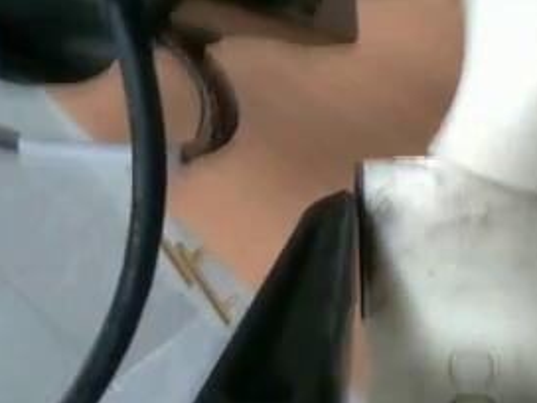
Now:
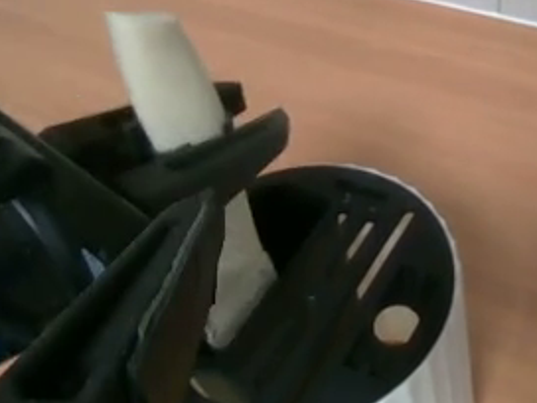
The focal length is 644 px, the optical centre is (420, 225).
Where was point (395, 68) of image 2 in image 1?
out of view
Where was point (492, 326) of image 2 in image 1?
out of view
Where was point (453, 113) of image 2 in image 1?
out of view
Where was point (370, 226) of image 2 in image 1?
out of view
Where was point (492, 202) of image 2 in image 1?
out of view
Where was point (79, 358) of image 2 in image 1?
on the gripper
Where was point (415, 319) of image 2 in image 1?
out of view
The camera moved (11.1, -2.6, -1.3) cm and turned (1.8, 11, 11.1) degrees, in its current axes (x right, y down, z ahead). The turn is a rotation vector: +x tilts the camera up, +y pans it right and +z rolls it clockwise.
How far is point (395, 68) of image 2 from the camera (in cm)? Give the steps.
Same point in image 1: out of view, so can't triangulate
Depth ≈ 72.6 cm
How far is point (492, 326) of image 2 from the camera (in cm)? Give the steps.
Same point in image 1: out of view, so can't triangulate
Depth ≈ 51.0 cm
